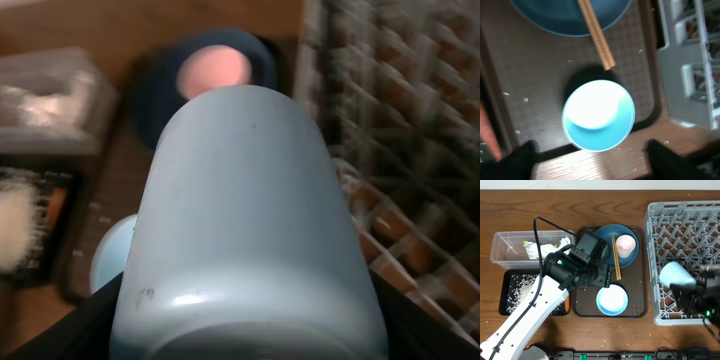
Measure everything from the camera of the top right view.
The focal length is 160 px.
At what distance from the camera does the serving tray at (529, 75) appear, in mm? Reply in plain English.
The camera is separated from the serving tray at (529, 75) by 269 mm.
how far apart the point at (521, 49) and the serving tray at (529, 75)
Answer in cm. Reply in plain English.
The point at (521, 49) and the serving tray at (529, 75) are 4.4 cm apart.
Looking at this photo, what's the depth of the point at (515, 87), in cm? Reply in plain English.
The camera is separated from the point at (515, 87) by 26.5 cm.
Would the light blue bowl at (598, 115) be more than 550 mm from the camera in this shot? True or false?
false
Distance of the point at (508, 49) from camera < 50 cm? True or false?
true
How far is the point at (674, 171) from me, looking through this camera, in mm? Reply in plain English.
The distance from the camera to the point at (674, 171) is 71 mm.
